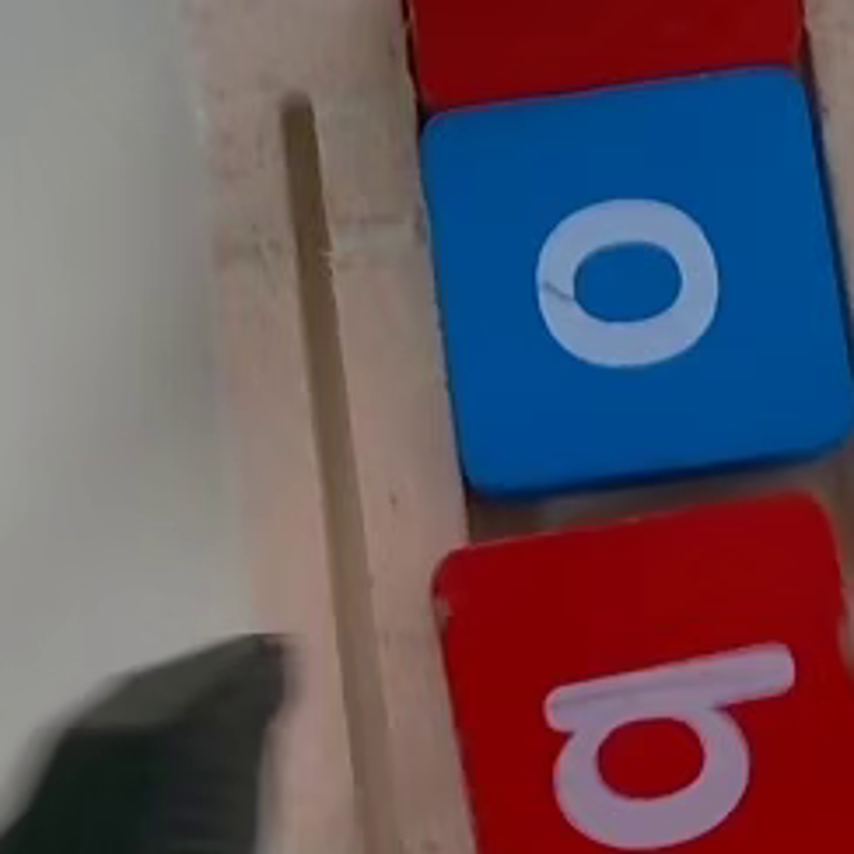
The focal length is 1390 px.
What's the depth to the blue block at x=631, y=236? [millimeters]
109 mm.
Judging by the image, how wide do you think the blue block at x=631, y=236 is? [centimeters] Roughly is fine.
3 cm.
